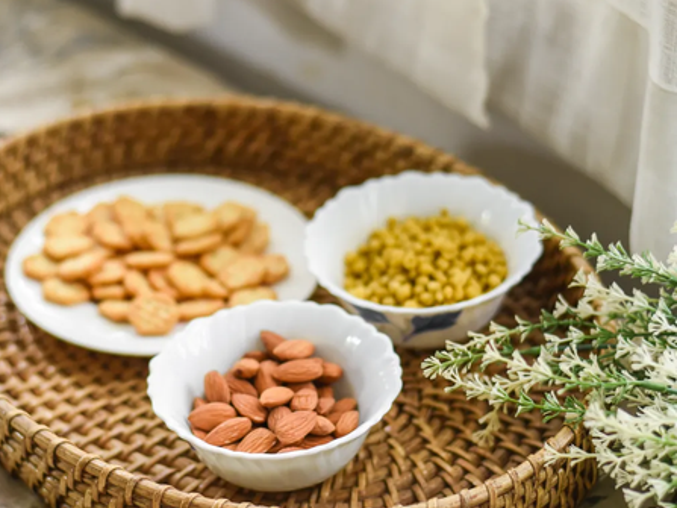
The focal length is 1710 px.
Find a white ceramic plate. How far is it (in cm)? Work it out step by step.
Pixel: (150, 193)
Edge pixels: (11, 296), (299, 211)
Apparent span = √((299 - 11)² + (296 - 211)²) = 300 px
True span ≈ 16.7 cm
Depth = focal length · true span / apparent span = 1710 · 16.7 / 300 = 95.2 cm
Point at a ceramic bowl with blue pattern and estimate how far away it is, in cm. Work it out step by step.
Pixel: (423, 202)
Edge pixels: (308, 244), (541, 247)
Apparent span = √((541 - 308)² + (247 - 244)²) = 233 px
True span ≈ 12.4 cm
Depth = focal length · true span / apparent span = 1710 · 12.4 / 233 = 91.0 cm
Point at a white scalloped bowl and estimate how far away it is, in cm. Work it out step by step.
Pixel: (241, 338)
Edge pixels: (147, 390), (402, 378)
Apparent span = √((402 - 147)² + (390 - 378)²) = 255 px
True span ≈ 12.2 cm
Depth = focal length · true span / apparent span = 1710 · 12.2 / 255 = 81.8 cm
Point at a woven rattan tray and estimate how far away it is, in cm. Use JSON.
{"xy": [115, 425], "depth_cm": 85.0}
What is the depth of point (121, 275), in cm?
92.6
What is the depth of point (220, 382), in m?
0.807
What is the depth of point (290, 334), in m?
0.847
